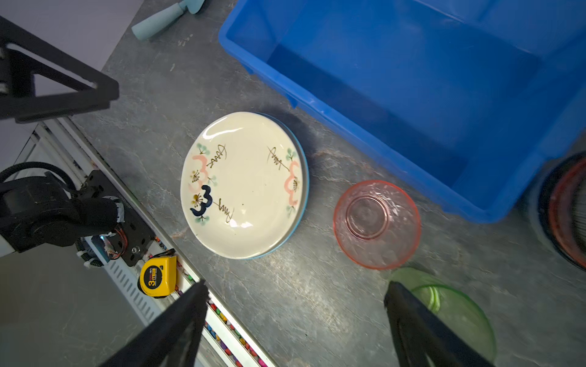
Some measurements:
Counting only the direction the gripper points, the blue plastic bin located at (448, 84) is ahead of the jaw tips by 242 mm.
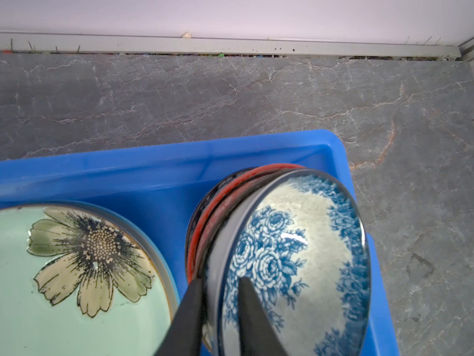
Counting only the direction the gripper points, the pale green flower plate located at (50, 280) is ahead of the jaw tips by 46 mm.
